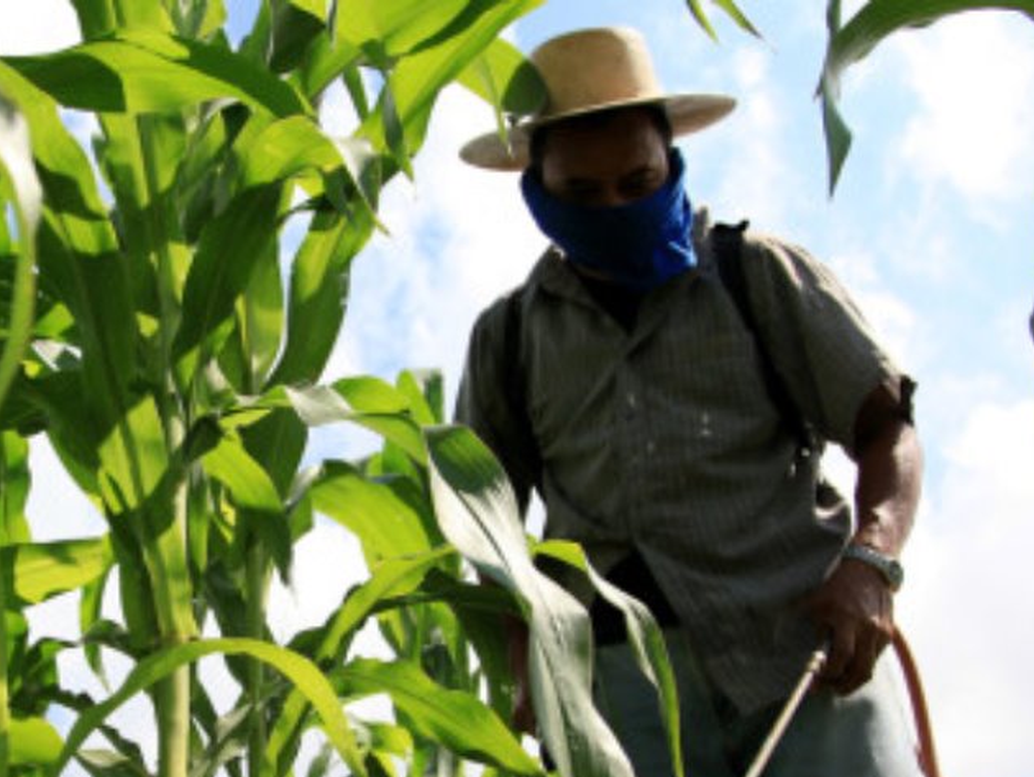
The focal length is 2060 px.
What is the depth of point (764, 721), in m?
2.54
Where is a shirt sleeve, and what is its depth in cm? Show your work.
Position in the image: (816, 337)
Edge pixels: (759, 234), (854, 441)
Span in the image = sqrt((854 - 759)^2 + (441 - 234)^2) = 228 px
Real span: about 28.4 cm
Depth = focal length * real span / span in the image = 2060 * 28.4 / 228 = 256.6 cm
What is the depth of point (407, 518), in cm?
209.9
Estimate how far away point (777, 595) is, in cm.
250.4
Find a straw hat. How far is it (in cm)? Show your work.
Position in the image: (591, 91)
Edge pixels: (463, 147), (732, 99)
Span in the image = sqrt((732 - 463)^2 + (147 - 99)^2) = 273 px
Real span: about 34.1 cm
Depth = focal length * real span / span in the image = 2060 * 34.1 / 273 = 257.3 cm
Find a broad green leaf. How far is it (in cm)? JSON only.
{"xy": [553, 703], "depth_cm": 160.6}
